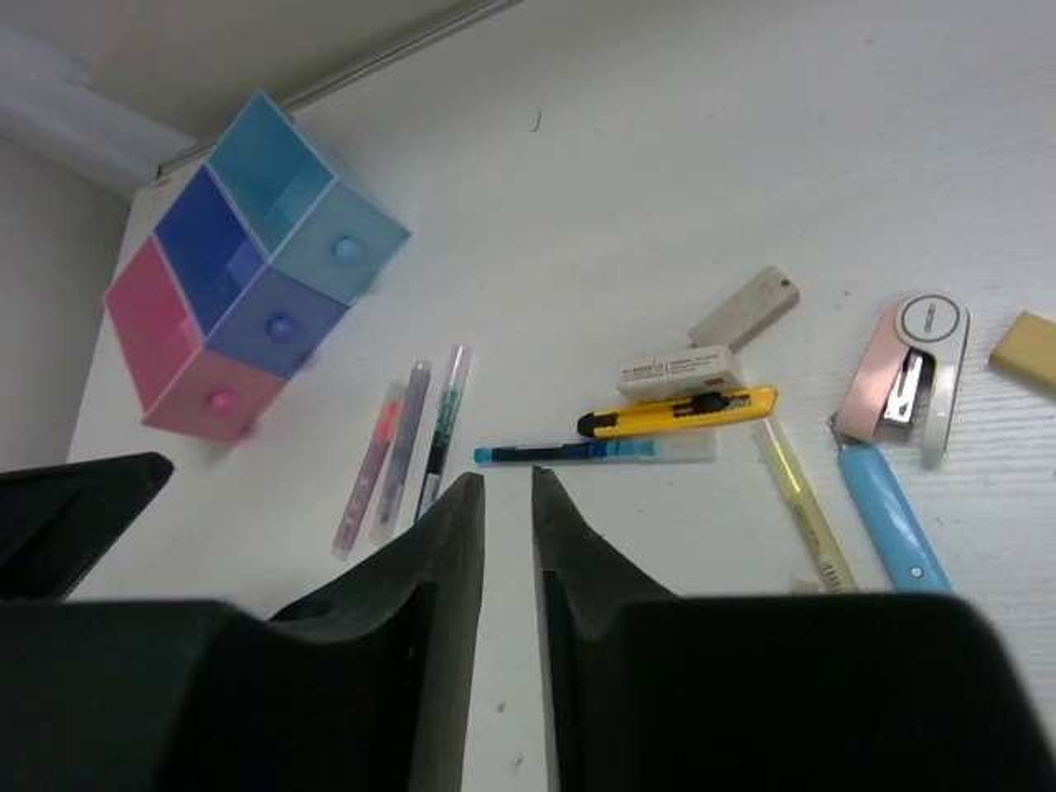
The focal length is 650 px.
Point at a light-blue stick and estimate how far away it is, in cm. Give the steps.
Position in the image: (891, 520)
Endpoints: (869, 534), (913, 511)
Apparent span = √((913 - 869)² + (534 - 511)²) = 50 px
Physical span ≈ 1.9 cm
Distance = focal length · physical span / apparent span = 650 · 1.9 / 50 = 24.7 cm
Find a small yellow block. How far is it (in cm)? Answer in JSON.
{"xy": [1027, 352], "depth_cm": 25.6}
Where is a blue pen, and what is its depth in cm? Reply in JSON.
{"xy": [579, 451], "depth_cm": 34.9}
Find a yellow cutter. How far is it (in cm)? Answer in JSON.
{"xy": [675, 413], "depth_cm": 32.6}
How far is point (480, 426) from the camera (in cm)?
39.8
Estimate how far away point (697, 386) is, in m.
0.31
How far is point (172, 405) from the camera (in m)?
0.46
